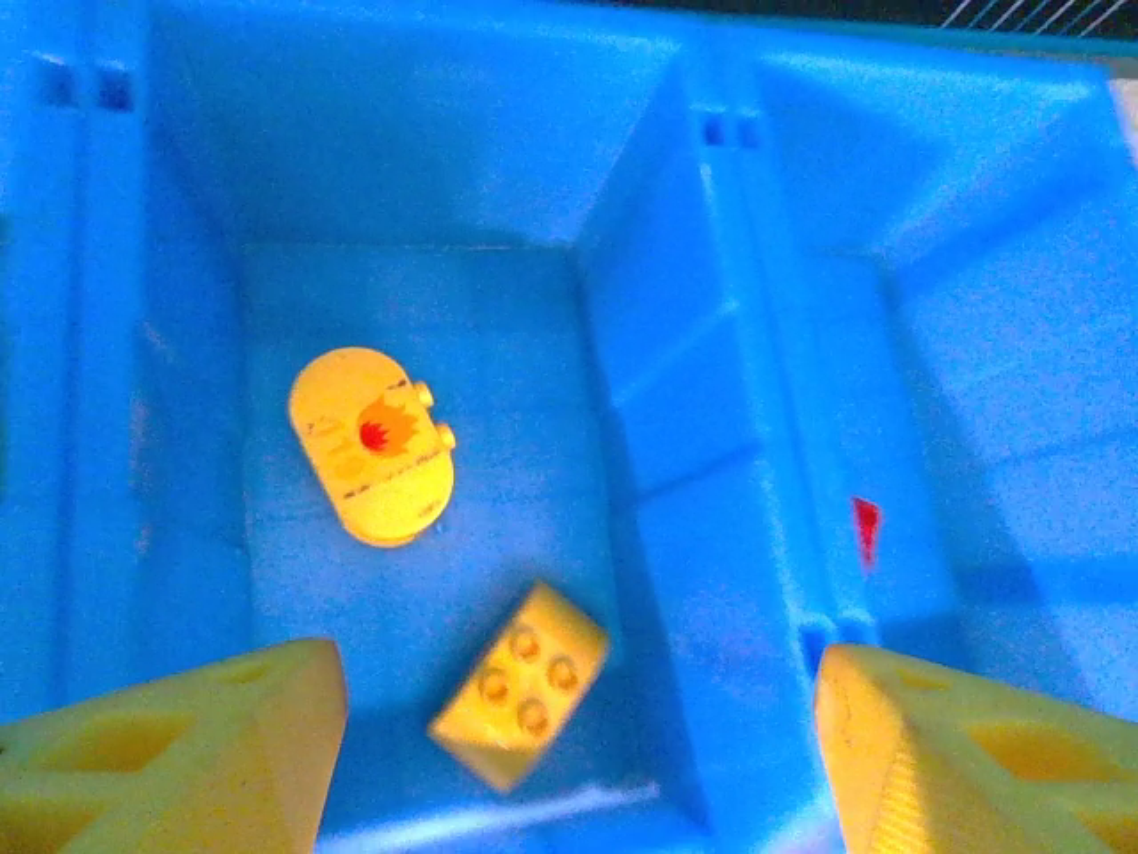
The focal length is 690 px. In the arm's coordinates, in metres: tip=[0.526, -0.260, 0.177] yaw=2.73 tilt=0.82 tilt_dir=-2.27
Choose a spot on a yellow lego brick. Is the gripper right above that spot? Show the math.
Yellow lego brick: at (520, 685)
Going straight down, the gripper lands at: (447, 654)
Gap right in the image ≈ 0.021 m
Gap up in the image ≈ -0.009 m
Image right, in the arm's axes = (cos(yaw), sin(yaw)) = (cos(2.73), sin(2.73)) = (-0.916, 0.400)
Image up, in the arm's axes = (-sin(yaw), cos(yaw)) = (-0.400, -0.916)
Move = gap right · image right + gap up · image up = 0.021 · (-0.916, 0.400) + (-0.009) · (-0.400, -0.916) = (-0.016, 0.017) m
Goal = tip + move = (0.526, -0.260) + (-0.016, 0.017) = (0.510, -0.243) m
Length of the move = √((-0.016)² + 0.017²) = 0.023 m
Lined up (within 0.02 m)? 0.023 ≥ 0.02, so no
